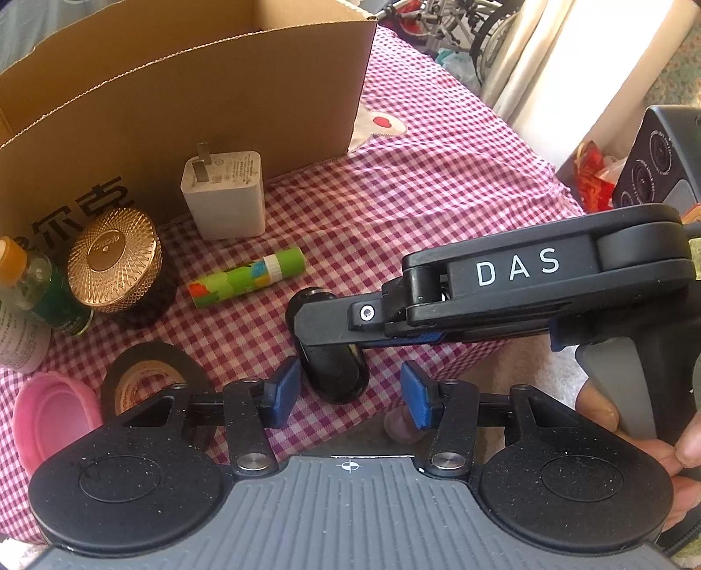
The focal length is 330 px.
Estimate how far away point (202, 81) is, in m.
0.115
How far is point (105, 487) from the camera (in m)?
0.042
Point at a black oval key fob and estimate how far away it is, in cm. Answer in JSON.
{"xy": [335, 373], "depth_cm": 14.7}
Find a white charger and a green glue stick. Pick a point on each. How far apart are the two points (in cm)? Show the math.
White charger: pixel (226, 195), depth ≈ 15.0 cm
Green glue stick: pixel (248, 276), depth ≈ 16.3 cm
Gap across the image ≈ 4.1 cm
Depth gap = 16.3 − 15.0 = 1.3 cm
Straight-line distance = √(gap across the image² + depth gap²) = √(4.1² + 1.3²) = 4.3 cm
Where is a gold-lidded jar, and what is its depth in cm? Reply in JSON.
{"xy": [116, 259], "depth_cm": 12.5}
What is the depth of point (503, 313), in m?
0.072
